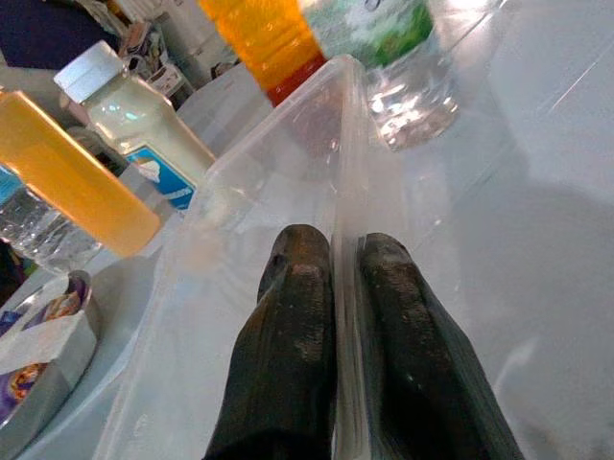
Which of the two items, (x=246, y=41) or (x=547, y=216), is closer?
(x=547, y=216)

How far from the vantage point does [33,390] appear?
239 millimetres

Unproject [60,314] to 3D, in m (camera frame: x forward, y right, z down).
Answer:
(0.287, -0.183, 0.067)

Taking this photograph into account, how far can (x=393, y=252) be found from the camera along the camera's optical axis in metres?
0.08

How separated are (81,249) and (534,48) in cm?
42.3

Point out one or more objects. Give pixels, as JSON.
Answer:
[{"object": "clear plastic tub", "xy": [288, 183]}]

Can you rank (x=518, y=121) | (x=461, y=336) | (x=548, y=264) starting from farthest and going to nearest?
1. (x=518, y=121)
2. (x=548, y=264)
3. (x=461, y=336)

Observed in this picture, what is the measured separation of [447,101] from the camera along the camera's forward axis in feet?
0.67

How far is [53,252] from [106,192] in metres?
0.11

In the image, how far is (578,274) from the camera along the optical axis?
0.12m

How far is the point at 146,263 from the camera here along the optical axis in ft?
1.09

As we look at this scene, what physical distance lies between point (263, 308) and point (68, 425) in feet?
0.81

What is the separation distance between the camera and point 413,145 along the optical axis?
21.3 centimetres

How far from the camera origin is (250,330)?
64 mm

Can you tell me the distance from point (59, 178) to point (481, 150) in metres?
0.31

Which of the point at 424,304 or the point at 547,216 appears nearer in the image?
the point at 424,304

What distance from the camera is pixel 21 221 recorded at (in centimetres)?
36.7

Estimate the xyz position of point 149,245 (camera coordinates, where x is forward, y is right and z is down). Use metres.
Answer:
(0.355, -0.145, 0.019)
